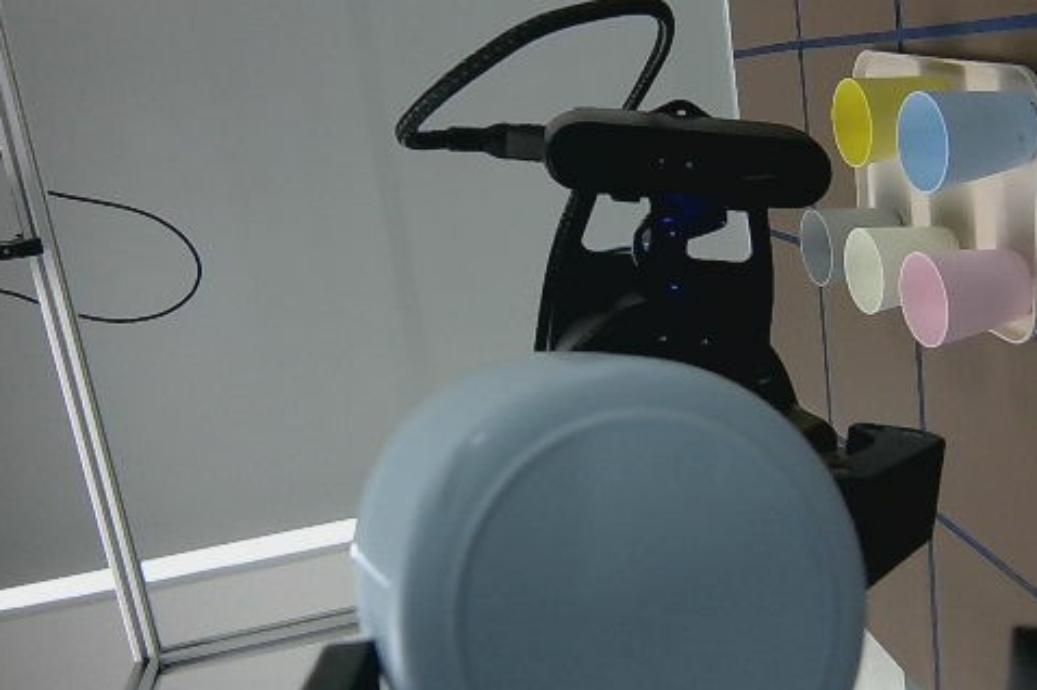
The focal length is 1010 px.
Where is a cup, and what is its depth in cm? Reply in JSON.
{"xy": [957, 135], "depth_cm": 72.3}
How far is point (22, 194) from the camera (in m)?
1.20
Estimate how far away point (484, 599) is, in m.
0.14
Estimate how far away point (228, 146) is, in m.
2.18
